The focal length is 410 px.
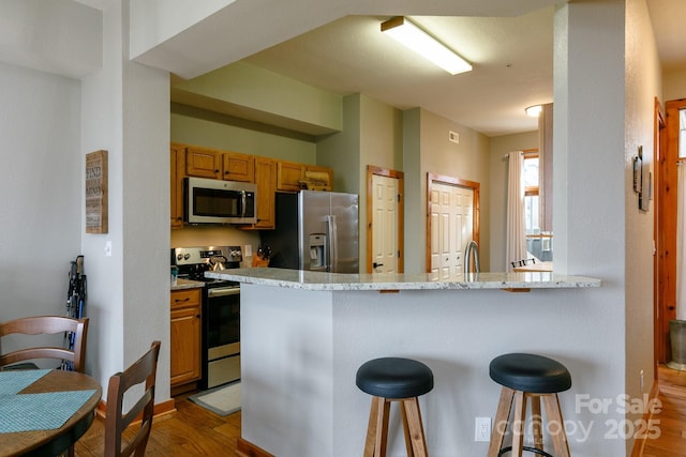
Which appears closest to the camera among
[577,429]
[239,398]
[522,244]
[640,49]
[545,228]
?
[577,429]

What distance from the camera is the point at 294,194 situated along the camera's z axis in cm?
404

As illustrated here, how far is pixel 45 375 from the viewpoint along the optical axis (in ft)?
5.21

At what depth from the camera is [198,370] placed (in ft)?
10.8

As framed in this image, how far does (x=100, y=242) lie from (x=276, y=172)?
1.80 meters

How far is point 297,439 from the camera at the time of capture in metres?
2.10

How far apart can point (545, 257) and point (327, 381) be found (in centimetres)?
537

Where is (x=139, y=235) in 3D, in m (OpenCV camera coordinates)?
(-1.37, 0.05, 2.75)

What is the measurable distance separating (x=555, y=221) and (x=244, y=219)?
2686 millimetres

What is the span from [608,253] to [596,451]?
95 centimetres

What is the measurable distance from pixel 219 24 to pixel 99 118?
4.20 ft

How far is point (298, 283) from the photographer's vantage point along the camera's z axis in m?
1.79

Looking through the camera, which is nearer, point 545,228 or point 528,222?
point 545,228

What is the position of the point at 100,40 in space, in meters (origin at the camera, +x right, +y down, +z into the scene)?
(-1.69, -1.32, 2.85)

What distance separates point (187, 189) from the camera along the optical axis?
3463 mm

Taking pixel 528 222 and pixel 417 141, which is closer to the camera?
pixel 417 141

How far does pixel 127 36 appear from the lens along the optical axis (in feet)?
8.85

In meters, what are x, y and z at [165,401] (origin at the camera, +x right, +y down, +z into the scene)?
(-1.25, 1.22, 2.88)

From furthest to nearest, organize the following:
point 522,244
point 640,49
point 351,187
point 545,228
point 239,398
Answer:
point 522,244 → point 351,187 → point 545,228 → point 239,398 → point 640,49

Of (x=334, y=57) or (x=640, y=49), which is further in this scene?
(x=334, y=57)

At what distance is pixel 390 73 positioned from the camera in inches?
157

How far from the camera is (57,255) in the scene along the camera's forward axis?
2.97 m

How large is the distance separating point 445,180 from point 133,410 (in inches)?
195
